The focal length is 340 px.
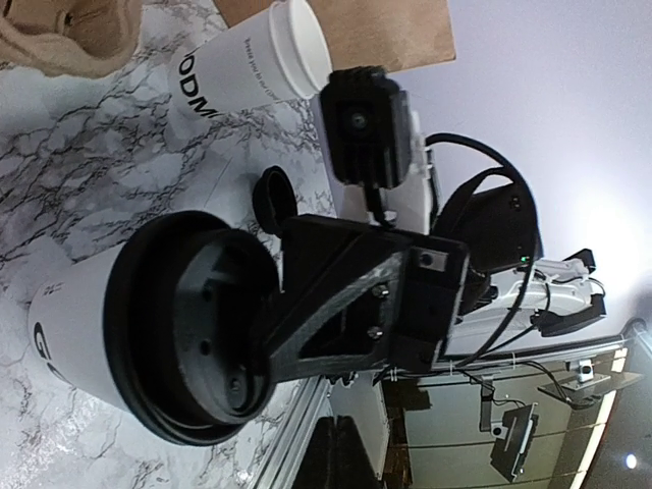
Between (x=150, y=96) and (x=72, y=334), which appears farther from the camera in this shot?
(x=150, y=96)

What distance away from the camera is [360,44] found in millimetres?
374

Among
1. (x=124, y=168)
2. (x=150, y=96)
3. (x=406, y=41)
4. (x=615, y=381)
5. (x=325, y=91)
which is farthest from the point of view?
(x=615, y=381)

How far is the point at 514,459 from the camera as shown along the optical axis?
59.7 centimetres

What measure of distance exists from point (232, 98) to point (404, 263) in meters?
0.199

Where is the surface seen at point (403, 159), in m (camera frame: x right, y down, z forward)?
(0.032, -0.041, 0.147)

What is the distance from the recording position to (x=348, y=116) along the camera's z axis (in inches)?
5.54

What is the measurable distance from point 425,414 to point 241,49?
3.335 meters

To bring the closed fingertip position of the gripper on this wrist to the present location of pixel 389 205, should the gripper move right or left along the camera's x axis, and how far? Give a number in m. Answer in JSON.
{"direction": "right", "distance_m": 0.029}

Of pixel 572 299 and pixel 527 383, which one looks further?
pixel 527 383

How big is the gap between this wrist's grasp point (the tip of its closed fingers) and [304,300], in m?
0.050

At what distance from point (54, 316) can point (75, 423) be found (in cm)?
8.6

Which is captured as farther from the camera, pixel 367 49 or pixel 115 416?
pixel 367 49

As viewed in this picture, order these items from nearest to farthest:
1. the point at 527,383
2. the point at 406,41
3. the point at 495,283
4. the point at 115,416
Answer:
the point at 115,416
the point at 495,283
the point at 406,41
the point at 527,383

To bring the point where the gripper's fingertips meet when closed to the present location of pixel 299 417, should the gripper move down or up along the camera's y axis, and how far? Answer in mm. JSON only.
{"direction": "down", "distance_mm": 162}

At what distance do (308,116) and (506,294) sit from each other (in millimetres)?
468

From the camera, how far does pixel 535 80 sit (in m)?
0.560

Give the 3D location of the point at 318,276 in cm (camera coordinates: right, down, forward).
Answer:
(-0.6, 1.0, 13.7)

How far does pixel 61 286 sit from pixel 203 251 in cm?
7.6

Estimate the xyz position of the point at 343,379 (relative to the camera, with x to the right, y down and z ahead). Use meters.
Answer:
(0.021, 0.229, 0.587)

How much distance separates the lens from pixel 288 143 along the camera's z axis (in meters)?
0.501

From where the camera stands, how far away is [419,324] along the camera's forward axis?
17.0 centimetres

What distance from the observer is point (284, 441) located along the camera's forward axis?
0.364 m

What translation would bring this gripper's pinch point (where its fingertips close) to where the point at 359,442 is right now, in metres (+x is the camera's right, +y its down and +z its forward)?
(0.006, -0.006, -0.017)

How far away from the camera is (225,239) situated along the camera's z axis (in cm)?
11.0

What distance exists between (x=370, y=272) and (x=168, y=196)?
0.189m

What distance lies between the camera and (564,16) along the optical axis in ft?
1.607
